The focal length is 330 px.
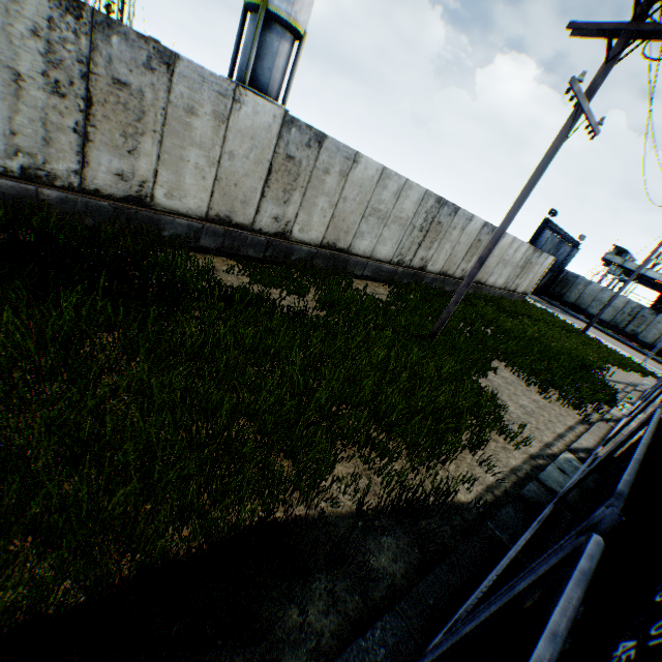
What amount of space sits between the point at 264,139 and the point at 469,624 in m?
8.92

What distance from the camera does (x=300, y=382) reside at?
496 cm

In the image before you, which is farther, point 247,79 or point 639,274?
point 639,274

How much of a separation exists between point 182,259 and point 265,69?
870 inches

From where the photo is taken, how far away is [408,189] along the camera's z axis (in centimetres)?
1134

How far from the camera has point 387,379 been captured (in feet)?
20.0

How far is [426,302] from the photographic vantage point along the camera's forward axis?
12680 mm

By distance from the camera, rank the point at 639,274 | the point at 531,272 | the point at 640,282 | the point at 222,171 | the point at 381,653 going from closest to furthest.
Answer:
1. the point at 381,653
2. the point at 222,171
3. the point at 531,272
4. the point at 639,274
5. the point at 640,282

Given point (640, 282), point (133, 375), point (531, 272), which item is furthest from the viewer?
point (640, 282)

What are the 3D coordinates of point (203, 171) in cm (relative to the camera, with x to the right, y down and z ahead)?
(-289, -362, 749)

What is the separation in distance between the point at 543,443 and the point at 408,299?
597 cm

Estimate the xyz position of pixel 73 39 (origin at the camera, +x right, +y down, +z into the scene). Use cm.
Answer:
(-415, -470, 534)

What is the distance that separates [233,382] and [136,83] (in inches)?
234

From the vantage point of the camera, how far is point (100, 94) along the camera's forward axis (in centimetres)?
588

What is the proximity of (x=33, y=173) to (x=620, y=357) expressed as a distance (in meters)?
27.1

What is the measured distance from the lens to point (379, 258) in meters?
12.6

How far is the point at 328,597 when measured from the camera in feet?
9.92

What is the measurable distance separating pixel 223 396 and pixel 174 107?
6.05 m

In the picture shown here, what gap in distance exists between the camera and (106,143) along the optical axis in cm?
629

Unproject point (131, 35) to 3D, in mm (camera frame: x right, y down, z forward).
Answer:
(-3412, -5060, 5672)

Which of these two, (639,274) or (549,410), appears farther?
(639,274)

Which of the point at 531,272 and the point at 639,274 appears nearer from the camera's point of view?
the point at 531,272

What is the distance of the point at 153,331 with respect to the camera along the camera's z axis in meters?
4.80
